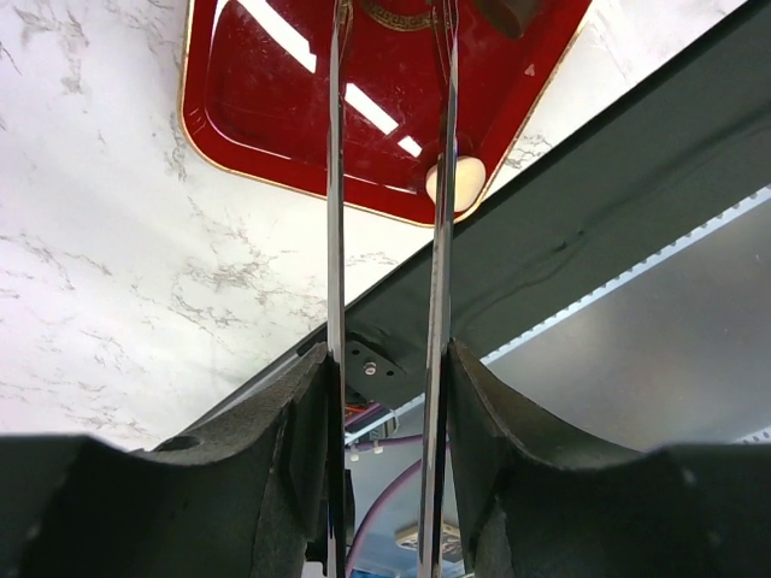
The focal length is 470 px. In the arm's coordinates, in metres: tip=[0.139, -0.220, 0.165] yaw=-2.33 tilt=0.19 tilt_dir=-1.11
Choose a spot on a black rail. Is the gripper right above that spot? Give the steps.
Black rail: pixel (578, 217)
Spot straight below the gripper: (371, 147)
Offset right in the picture: about 0.135 m
Offset up in the picture: about -0.054 m
Picture right, in the arm's axes = (cos(yaw), sin(yaw)) = (cos(-2.33), sin(-2.33)) = (-0.688, -0.725)
Picture up, in the arm's axes = (-sin(yaw), cos(yaw)) = (0.725, -0.688)
Move = offset right * picture right + offset up * picture up = 0.135 * (-0.688, -0.725) + (-0.054) * (0.725, -0.688) = (-0.132, -0.061) m
Target = tip + move = (0.139, -0.220) + (-0.132, -0.061) = (0.007, -0.281) m
Distance to move = sqrt((-0.132)^2 + (-0.061)^2) = 0.145 m
Lined up (within 0.02 m)? 0.145 >= 0.02, so no
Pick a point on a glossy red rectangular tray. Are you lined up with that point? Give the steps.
Glossy red rectangular tray: pixel (240, 108)
Spot straight below the gripper: (371, 147)
Offset right in the picture: about -0.068 m
Offset up in the picture: about 0.024 m
Picture right, in the arm's axes = (cos(yaw), sin(yaw)) = (cos(-2.33), sin(-2.33)) = (-0.688, -0.725)
Picture up, in the arm's axes = (-sin(yaw), cos(yaw)) = (0.725, -0.688)
Move = offset right * picture right + offset up * picture up = -0.068 * (-0.688, -0.725) + 0.024 * (0.725, -0.688) = (0.064, 0.033) m
Target = tip + move = (0.139, -0.220) + (0.064, 0.033) = (0.203, -0.187) m
Distance to move = sqrt(0.064^2 + 0.033^2) = 0.072 m
Lined up (within 0.02 m)? 0.072 >= 0.02, so no
